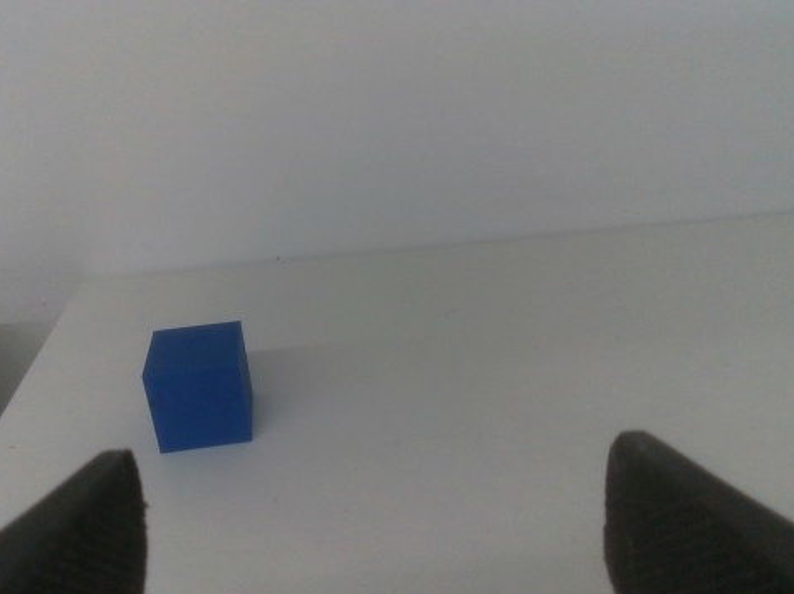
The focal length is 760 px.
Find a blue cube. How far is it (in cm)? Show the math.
Location: (195, 376)
Endpoints: (189, 328), (206, 447)
Apparent size = sqrt((206 - 189)^2 + (447 - 328)^2) = 120 px
True size ≈ 6.8 cm
Distance from the camera = focal length * true size / apparent size = 760 * 6.8 / 120 = 43.1 cm
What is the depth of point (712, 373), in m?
0.445
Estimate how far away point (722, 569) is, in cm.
8.4
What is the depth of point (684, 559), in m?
0.093
